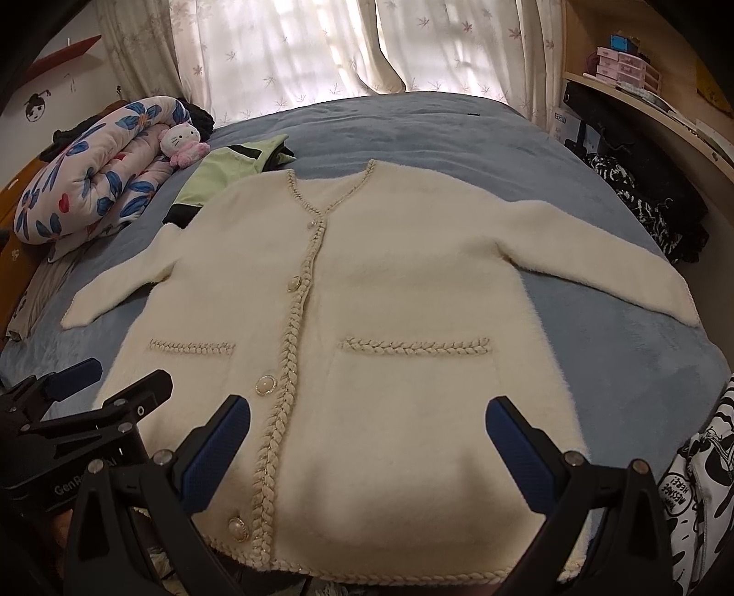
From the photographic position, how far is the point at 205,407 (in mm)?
222

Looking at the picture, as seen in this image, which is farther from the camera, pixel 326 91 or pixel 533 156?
pixel 326 91

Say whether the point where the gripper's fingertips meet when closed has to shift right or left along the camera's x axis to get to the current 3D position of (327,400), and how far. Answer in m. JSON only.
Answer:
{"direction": "left", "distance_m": 0.034}

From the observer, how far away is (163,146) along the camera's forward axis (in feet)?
2.223

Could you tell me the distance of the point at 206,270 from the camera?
365 mm

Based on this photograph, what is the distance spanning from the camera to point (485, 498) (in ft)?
0.501

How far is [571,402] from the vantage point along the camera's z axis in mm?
186

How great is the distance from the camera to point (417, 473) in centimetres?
17.4

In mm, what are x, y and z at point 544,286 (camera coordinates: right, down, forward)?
(213, -34, 287)

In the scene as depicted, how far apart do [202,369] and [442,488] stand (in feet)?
0.817

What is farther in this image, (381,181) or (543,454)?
(381,181)

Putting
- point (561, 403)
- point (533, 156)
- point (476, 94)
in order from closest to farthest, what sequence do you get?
point (561, 403)
point (533, 156)
point (476, 94)

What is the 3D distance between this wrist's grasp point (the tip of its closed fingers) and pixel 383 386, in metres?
0.100

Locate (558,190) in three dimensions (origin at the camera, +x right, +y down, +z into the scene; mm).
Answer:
(379, -246, 420)

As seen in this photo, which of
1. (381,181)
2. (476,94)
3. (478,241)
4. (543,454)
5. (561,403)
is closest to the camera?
(543,454)

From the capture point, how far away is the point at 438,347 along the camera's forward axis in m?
0.247

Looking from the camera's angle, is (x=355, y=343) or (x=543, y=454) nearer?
(x=543, y=454)

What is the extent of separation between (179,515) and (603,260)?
477 mm

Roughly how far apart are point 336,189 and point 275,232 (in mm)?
147

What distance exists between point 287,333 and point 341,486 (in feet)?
0.494

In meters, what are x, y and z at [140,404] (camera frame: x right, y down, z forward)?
(-0.112, 0.044, 0.099)

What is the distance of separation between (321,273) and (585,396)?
0.315 meters

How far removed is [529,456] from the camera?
0.070m

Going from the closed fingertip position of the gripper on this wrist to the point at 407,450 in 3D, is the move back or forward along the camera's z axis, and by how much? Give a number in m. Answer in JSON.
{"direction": "forward", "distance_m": 0.058}

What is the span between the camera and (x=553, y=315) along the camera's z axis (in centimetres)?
25.9

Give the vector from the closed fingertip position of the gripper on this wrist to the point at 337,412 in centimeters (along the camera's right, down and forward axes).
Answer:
(-2.5, 4.1, 8.4)

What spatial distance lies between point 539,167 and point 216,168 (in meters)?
0.762
